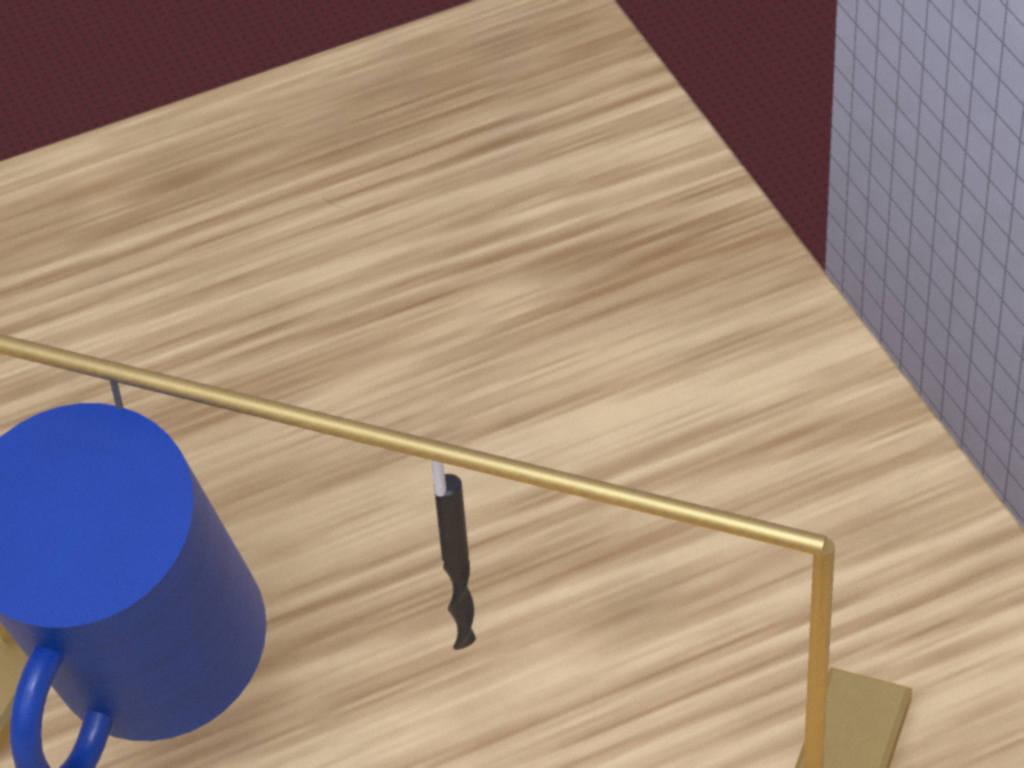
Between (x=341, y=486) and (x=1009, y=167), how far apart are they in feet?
1.247

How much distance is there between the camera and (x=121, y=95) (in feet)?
8.733

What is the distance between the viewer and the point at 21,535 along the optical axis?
0.885m

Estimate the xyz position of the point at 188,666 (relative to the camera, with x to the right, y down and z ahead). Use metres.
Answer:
(-0.106, 0.092, 0.920)

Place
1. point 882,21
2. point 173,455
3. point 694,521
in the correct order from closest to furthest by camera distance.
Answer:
point 694,521
point 173,455
point 882,21

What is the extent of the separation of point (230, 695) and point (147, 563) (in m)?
0.097

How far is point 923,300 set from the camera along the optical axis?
4.695 ft

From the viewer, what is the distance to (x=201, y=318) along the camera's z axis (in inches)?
45.34

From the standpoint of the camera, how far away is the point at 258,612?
960mm

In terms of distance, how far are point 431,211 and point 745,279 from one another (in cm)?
13.7

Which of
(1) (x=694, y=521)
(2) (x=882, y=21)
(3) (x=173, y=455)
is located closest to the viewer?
(1) (x=694, y=521)

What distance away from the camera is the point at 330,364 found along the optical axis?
1.131 m

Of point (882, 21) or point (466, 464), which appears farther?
point (882, 21)

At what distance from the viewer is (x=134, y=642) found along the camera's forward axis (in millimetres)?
888

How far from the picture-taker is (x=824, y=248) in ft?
8.133

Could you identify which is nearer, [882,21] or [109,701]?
[109,701]

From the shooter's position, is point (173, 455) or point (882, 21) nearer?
point (173, 455)

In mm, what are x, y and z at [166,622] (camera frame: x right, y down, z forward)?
(-109, 75, 890)

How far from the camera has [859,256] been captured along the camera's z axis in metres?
1.489

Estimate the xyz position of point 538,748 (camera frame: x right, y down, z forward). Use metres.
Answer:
(0.009, 0.129, 1.001)

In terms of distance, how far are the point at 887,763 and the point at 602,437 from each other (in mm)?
189

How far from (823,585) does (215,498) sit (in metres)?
0.325

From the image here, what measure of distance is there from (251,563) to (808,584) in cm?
20.9
